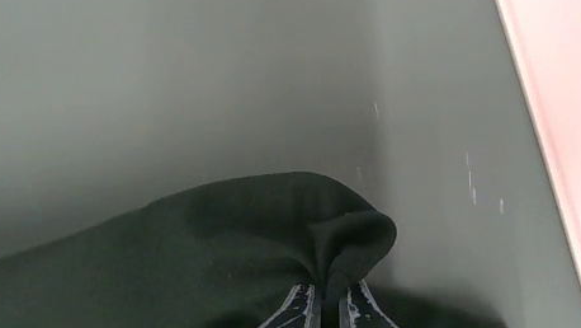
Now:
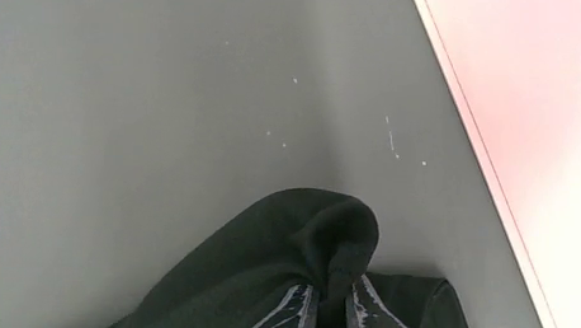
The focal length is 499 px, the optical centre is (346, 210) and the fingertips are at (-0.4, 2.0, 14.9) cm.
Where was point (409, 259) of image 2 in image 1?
[465, 296]
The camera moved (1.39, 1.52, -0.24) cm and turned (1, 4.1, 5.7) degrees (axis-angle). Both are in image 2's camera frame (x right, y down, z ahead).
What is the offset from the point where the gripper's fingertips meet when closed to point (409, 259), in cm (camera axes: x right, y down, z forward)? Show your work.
Match in image 1: (465, 296)
Lens distortion: small
With the camera's turn undone = (465, 296) rotated by (-1, -4.1, -5.7) degrees = (436, 293)
Disparity in y = 293 - 259 = 34 px
Pixels from centre = 293 - 210 = 83 px
Depth = (focal length * move down - pixels from centre * move ahead) / disparity = (499 * 1.52 - 83 * (-0.24)) / 34 = (758.48 - (-19.92)) / 34 = 778.4 / 34 = 22.9 cm
Right of the camera = (x - centre x) * depth / focal length = (409 - 346) * 22.9 / 499 = 2.9 cm
Down from the camera = (y - centre y) * depth / focal length = (259 - 210) * 22.9 / 499 = 2.2 cm
Offset = (right, down, depth) - fingertips = (2.9, 2.2, 22.9) - (-0.4, 2.0, 14.9) = (3.3, 0.2, 8.0) cm
Between the fingers? no
